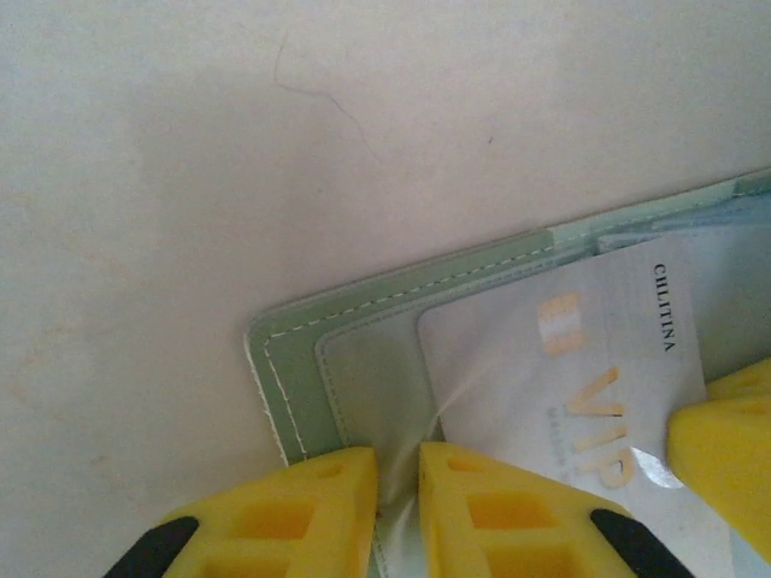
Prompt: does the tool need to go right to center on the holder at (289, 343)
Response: no

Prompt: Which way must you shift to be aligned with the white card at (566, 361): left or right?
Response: right

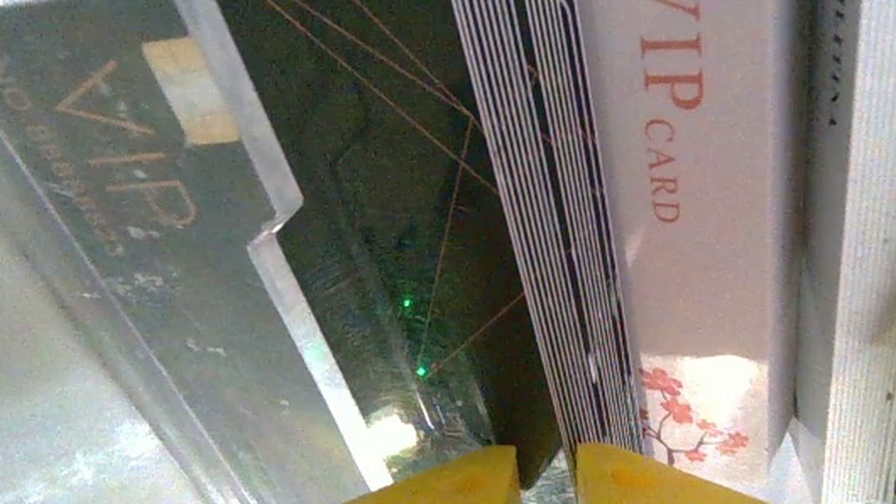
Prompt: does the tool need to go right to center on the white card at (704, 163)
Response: yes

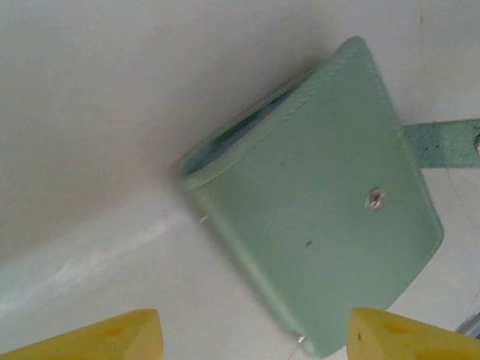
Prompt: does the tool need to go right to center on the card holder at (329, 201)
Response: yes

